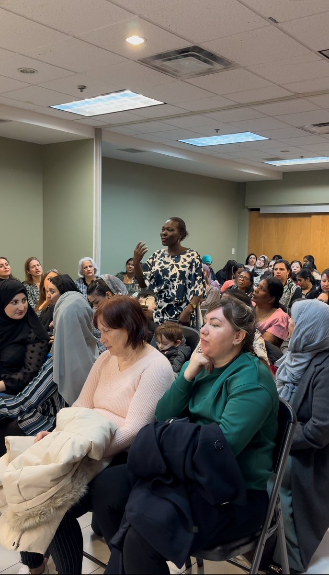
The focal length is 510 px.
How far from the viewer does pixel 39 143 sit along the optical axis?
25.6ft

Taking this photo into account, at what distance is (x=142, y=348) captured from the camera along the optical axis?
229 centimetres

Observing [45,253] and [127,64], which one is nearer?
[127,64]

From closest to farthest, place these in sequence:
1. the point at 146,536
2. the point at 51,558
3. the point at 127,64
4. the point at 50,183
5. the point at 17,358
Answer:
the point at 146,536
the point at 51,558
the point at 17,358
the point at 127,64
the point at 50,183

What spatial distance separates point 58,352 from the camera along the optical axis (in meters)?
2.58

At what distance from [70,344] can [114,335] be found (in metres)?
0.44

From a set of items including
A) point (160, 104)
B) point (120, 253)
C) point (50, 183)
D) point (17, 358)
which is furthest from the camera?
point (120, 253)

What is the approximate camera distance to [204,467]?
62.9 inches

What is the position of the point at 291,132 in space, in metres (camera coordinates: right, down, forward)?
(1.77, -2.17, 7.10)

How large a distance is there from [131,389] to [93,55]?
3208 millimetres

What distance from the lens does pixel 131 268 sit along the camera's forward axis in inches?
315

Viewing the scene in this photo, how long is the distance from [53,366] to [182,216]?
878cm

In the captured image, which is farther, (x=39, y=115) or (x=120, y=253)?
(x=120, y=253)

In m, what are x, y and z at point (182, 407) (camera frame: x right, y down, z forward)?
(0.07, 0.45, 1.93)

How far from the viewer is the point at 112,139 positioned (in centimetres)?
744

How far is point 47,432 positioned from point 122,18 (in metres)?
2.85

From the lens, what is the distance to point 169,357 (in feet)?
11.1

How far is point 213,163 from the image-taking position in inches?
382

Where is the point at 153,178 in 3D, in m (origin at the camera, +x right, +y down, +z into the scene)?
(-0.22, -2.21, 10.34)

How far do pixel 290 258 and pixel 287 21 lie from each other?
8840mm

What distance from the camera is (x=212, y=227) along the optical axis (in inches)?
472

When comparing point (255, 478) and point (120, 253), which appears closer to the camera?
point (255, 478)

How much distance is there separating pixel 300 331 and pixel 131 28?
2630 millimetres
